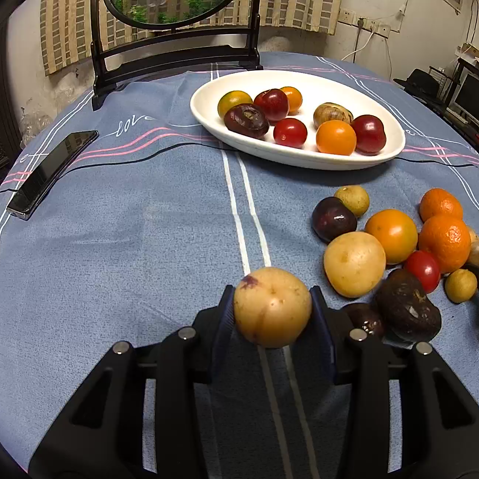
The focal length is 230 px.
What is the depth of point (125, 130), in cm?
21.3
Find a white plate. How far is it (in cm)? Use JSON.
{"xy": [317, 90], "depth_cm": 29.8}
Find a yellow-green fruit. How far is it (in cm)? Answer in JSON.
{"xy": [354, 196], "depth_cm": 15.6}
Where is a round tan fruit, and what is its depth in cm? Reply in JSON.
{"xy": [272, 303], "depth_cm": 9.7}
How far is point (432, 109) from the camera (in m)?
0.838
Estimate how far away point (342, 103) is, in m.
0.287
